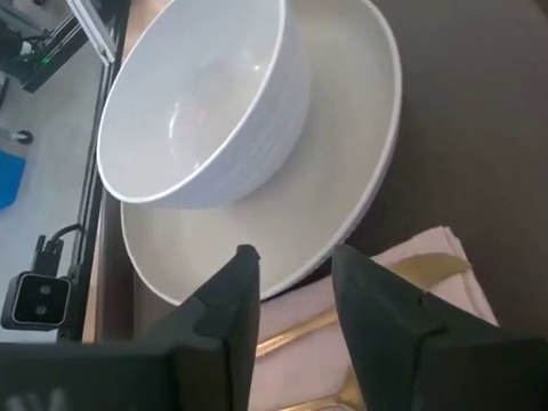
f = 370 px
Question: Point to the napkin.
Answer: column 419, row 247

